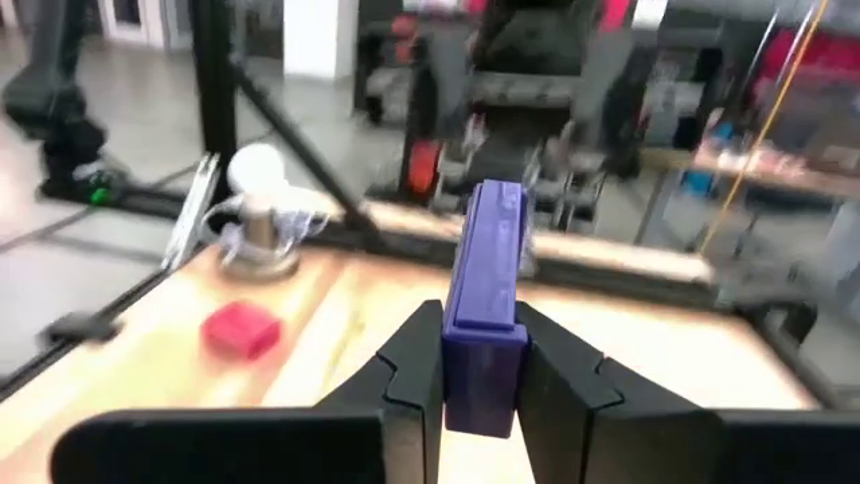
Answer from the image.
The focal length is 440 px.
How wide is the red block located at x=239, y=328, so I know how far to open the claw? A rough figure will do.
0.07 meters
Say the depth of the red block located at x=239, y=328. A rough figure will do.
The camera is 0.40 meters from the red block located at x=239, y=328.
